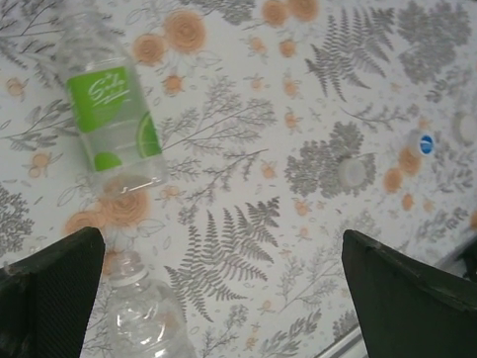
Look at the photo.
How far is the fingertip position from the blue cap @ x=426, y=143?
1. 1227 mm 2. 433 mm 3. 729 mm
Answer: 2
Fingertips to the green-label bottle @ x=108, y=118, what's the distance?
1. 177 mm 2. 106 mm
Answer: 1
how far ahead along the gripper direction is the plain ribbed bottle @ x=152, y=345
1. 80 mm 2. 38 mm
Answer: 2
Which way should I jog the tool to line it up with the plain ribbed bottle @ x=152, y=345, left or right?
1. left 2. right
Answer: 1
